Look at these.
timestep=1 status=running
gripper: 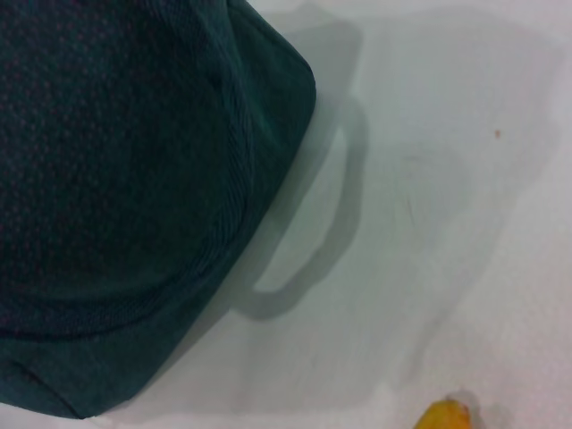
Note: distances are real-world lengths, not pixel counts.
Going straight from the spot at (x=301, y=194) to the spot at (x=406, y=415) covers 5.1 inches.
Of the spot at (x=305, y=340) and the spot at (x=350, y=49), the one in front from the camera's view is the spot at (x=305, y=340).
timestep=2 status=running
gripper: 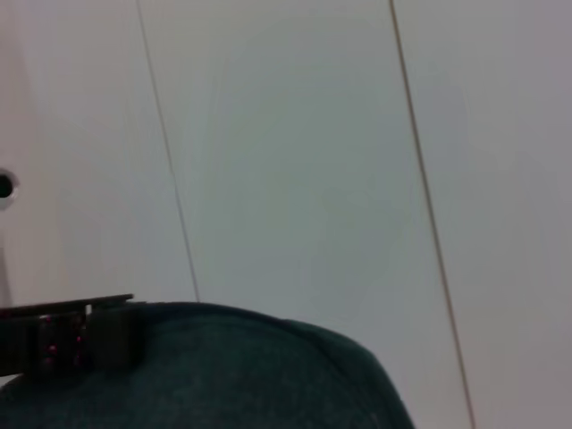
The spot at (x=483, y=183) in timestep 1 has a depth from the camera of 10.3 inches.
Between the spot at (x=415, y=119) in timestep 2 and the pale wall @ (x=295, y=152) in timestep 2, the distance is 5.8 inches.
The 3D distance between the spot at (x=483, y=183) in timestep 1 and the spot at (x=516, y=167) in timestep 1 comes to 0.6 inches.
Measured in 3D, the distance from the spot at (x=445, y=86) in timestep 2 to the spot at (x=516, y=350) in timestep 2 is 8.8 inches.
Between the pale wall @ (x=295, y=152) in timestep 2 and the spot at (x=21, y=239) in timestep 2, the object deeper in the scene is the spot at (x=21, y=239) in timestep 2.
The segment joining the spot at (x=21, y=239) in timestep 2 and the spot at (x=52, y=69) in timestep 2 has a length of 15.8 inches.
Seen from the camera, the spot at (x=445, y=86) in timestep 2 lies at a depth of 18.0 inches.
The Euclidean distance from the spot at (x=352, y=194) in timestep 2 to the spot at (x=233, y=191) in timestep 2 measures 7.0 inches.
